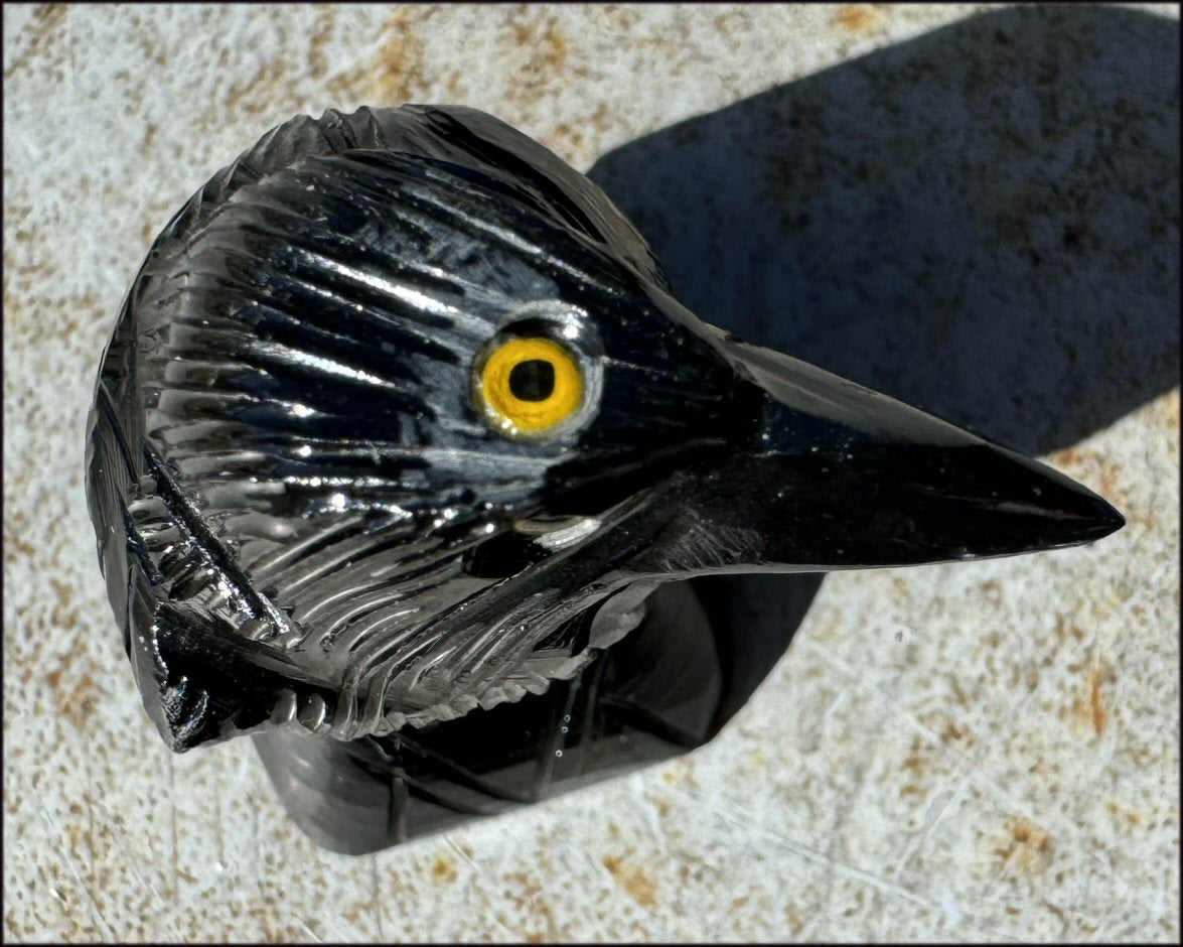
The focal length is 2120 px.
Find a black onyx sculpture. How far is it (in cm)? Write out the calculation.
Pixel: (477, 482)
Opposite edges: (94, 432), (1108, 532)
Apparent size = √((1108 - 94)² + (532 - 432)²) = 1019 px
Physical size ≈ 7.0 cm
Depth = focal length · physical size / apparent size = 2120 · 7.0 / 1019 = 14.6 cm
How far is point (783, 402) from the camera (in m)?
0.144
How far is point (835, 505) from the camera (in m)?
0.146
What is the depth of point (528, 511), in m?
0.140
